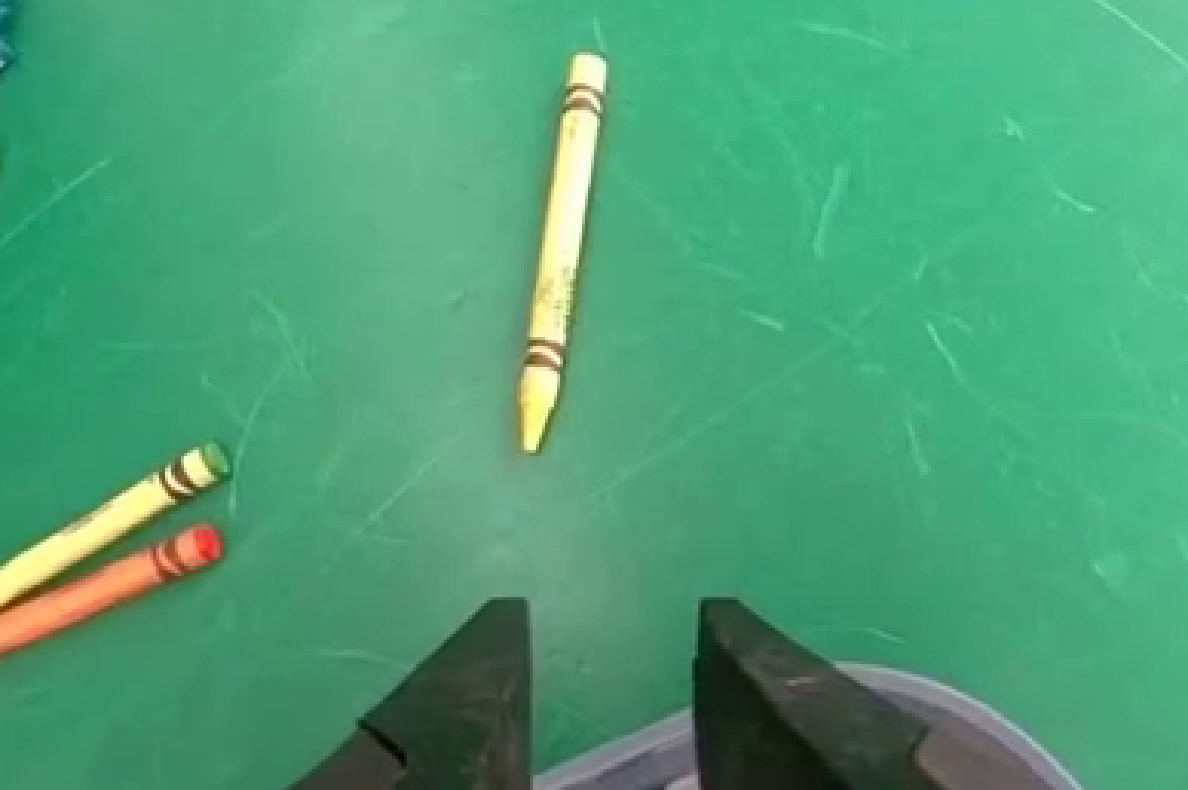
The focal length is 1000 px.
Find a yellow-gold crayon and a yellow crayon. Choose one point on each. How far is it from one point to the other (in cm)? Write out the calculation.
Yellow-gold crayon: at (197, 466), depth ≈ 22.8 cm
Yellow crayon: at (546, 356), depth ≈ 21.8 cm
Difference in the image plane ≈ 8.3 cm
Depth difference = 22.8 - 21.8 = 1.0 cm
Total distance = sqrt(difference in the image plane^2 + depth difference^2) = sqrt(8.3^2 + 1.0^2) = 8.4 cm
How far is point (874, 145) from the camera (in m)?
0.22
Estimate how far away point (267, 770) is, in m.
0.22
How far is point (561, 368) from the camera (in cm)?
22.0
